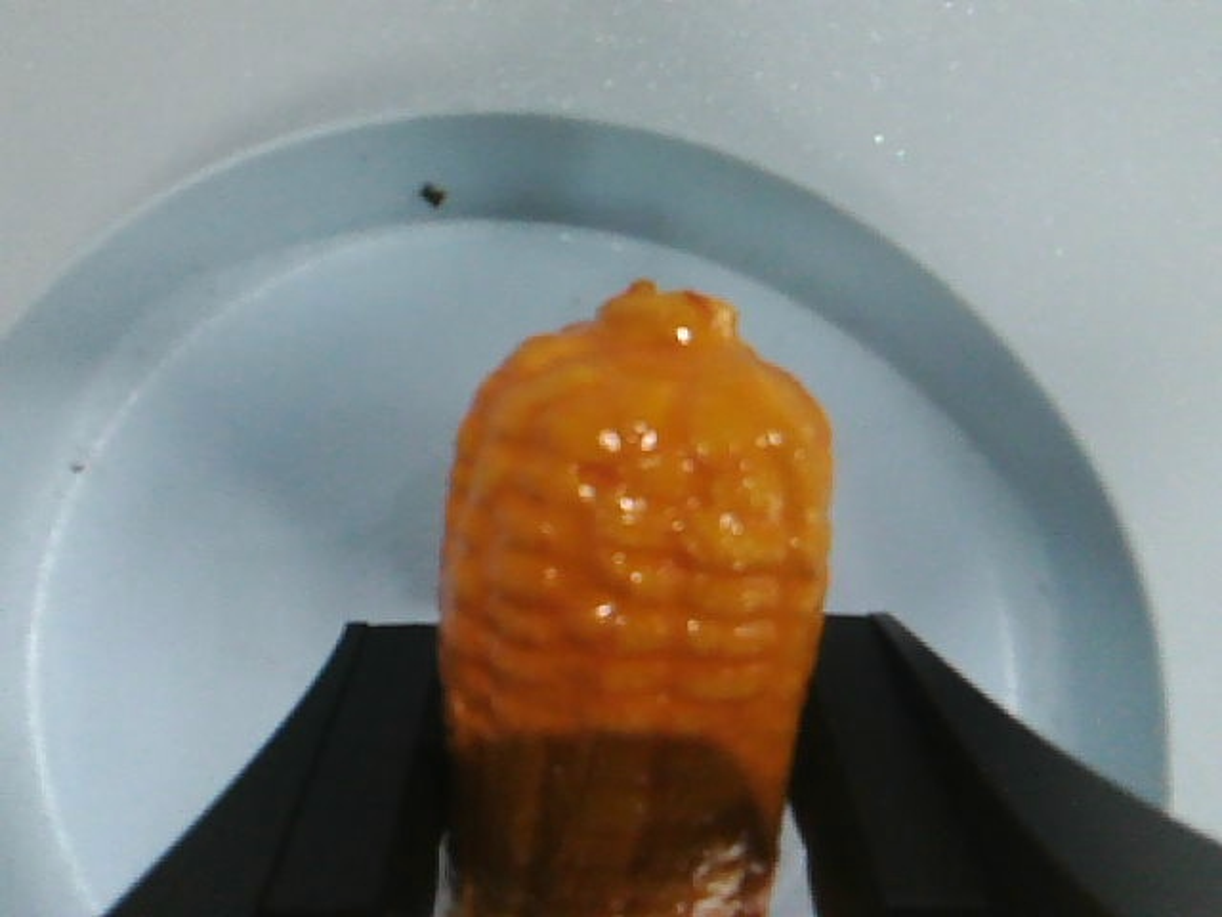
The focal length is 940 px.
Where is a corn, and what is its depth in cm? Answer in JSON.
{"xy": [634, 553], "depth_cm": 8.7}
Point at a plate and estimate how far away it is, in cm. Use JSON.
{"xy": [235, 392], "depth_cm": 14.5}
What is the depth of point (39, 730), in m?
0.15
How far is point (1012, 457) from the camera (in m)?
0.14
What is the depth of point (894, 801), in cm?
8.5
